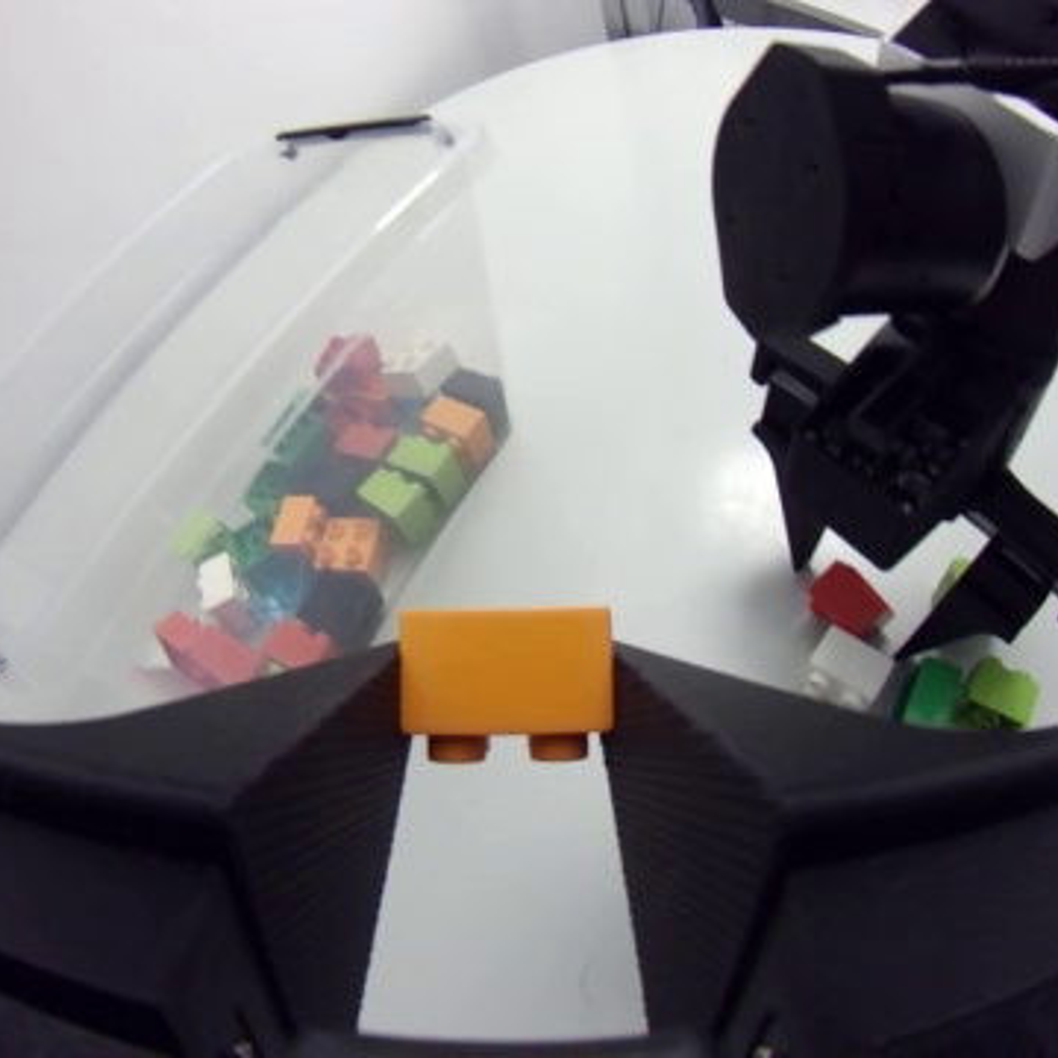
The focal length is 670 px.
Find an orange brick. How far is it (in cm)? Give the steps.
Pixel: (506, 662)
Opposite edges: (505, 606), (505, 736)
Span in pixels = 736 - 606 = 130 px
Actual span: about 1.9 cm
Depth = focal length * actual span / span in pixels = 670 * 1.9 / 130 = 9.8 cm
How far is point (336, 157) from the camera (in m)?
0.312
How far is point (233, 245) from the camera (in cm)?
35.1
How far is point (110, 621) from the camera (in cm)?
16.0
